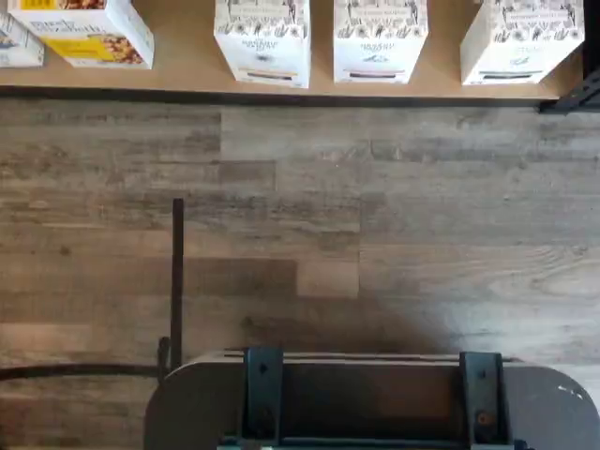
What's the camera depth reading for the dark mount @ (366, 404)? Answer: 62.2 centimetres
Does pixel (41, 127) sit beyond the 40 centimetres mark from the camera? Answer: Yes
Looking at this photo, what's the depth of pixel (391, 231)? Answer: 96.4 centimetres
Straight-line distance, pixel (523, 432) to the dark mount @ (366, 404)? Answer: 17.2 centimetres
